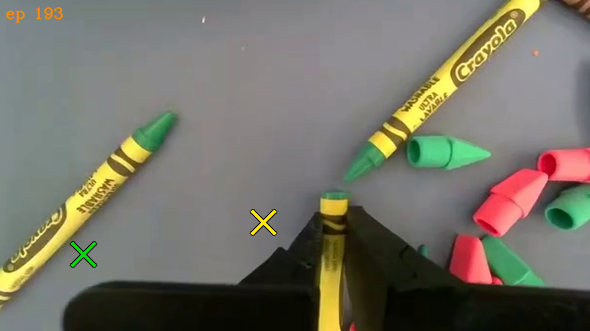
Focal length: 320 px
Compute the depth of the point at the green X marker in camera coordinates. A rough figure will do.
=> The point at the green X marker sits about 106 mm away.
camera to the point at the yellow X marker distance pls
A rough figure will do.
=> 106 mm from the camera.
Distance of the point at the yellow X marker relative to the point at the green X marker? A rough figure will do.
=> Estimated: 63 mm.
